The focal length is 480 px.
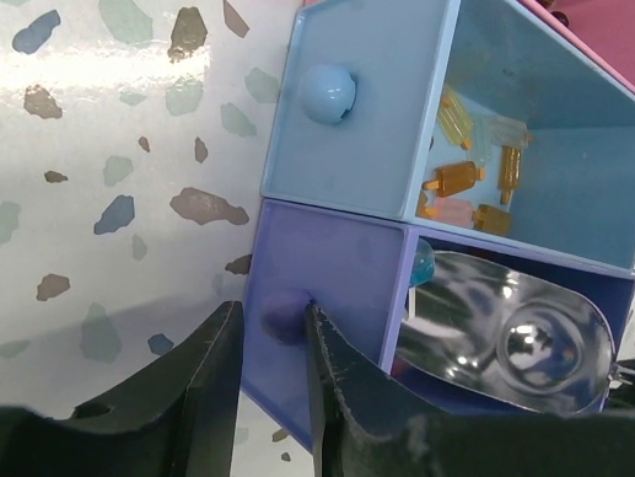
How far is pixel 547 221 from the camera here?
26.3 cm

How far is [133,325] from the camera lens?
162 millimetres

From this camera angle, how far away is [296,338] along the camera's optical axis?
15.6 centimetres

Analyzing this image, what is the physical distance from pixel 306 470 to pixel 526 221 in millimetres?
177

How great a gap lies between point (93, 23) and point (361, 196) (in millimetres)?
97

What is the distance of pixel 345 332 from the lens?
141 millimetres

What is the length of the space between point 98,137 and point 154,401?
0.102m

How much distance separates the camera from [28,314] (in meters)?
0.142

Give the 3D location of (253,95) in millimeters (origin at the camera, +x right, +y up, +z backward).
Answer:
(-24, 53, -177)

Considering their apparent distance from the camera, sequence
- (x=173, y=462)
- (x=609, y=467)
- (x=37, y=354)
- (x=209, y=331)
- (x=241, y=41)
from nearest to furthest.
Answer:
1. (x=609, y=467)
2. (x=173, y=462)
3. (x=209, y=331)
4. (x=37, y=354)
5. (x=241, y=41)

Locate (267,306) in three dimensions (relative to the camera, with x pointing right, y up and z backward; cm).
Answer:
(-1.7, -2.3, -15.9)

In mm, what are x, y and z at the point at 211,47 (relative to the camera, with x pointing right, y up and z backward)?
(-37, 67, -165)

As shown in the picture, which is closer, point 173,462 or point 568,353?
point 173,462

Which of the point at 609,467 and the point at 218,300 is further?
the point at 218,300

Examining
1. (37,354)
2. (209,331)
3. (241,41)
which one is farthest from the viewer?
(241,41)

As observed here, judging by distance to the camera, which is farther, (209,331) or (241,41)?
(241,41)

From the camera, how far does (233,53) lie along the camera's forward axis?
0.560ft

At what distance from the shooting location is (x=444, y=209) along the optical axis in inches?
9.17

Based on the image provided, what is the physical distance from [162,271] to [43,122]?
0.197 ft

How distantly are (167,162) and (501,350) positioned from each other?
0.149 metres

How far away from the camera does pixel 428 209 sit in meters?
0.226

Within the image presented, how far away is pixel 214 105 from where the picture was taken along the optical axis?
0.554 feet

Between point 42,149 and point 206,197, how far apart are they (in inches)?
2.16
